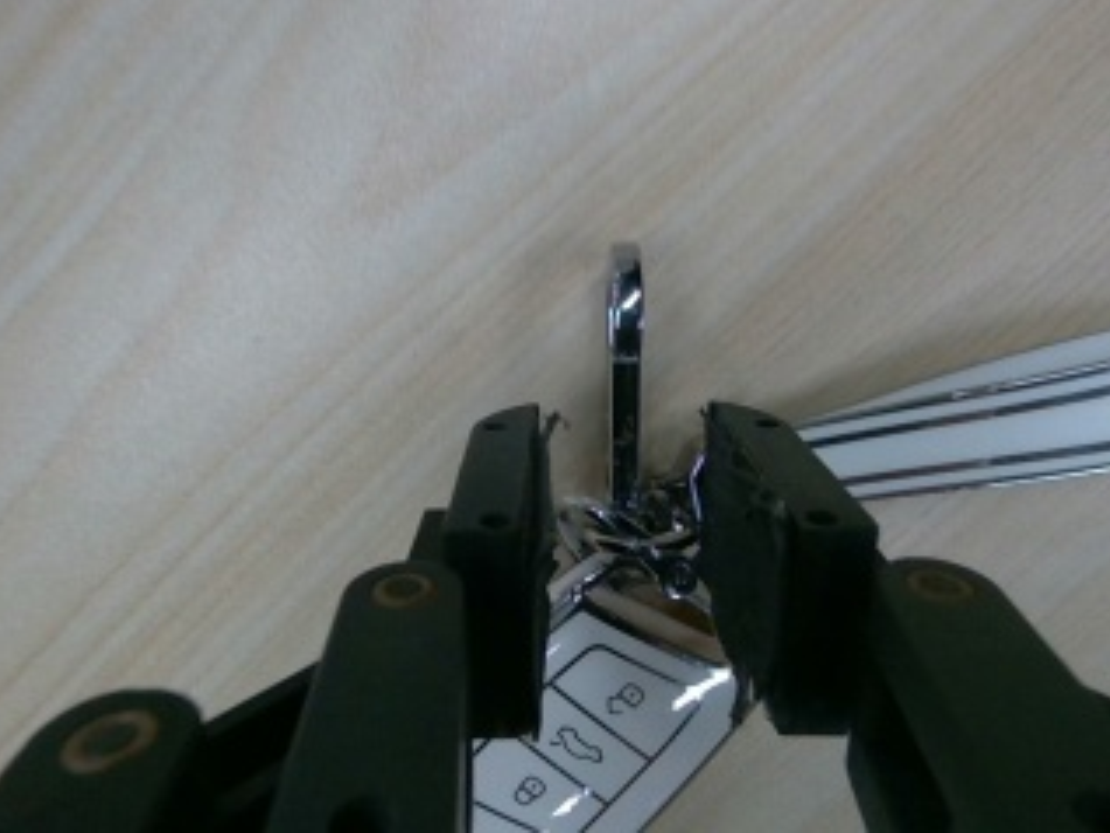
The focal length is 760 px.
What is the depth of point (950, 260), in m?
0.124
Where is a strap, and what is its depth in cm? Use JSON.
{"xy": [1048, 404], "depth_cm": 12.2}
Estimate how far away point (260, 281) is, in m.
0.120
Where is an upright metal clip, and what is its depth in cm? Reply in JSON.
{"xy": [625, 337], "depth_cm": 9.6}
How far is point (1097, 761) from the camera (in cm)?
5.0
